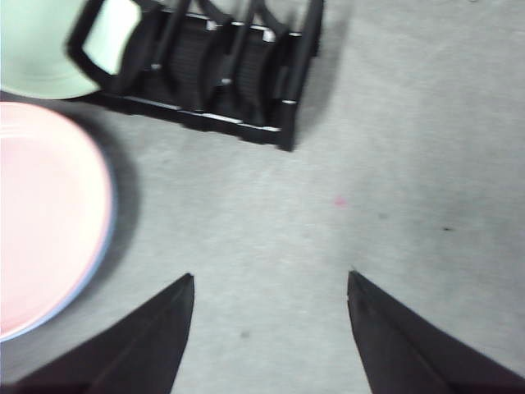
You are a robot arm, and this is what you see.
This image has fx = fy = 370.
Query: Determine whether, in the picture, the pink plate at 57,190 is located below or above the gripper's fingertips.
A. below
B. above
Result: B. above
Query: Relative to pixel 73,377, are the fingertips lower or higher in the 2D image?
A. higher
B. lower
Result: A. higher
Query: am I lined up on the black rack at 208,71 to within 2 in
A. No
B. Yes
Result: A. No
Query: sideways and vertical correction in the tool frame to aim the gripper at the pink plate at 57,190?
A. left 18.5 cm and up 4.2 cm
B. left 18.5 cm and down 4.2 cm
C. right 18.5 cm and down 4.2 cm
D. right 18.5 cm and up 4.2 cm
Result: B. left 18.5 cm and down 4.2 cm
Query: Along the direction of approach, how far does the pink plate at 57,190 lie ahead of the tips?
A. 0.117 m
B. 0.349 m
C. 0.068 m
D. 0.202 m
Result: D. 0.202 m
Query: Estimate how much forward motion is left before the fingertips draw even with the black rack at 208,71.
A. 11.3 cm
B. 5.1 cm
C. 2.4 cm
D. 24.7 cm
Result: D. 24.7 cm
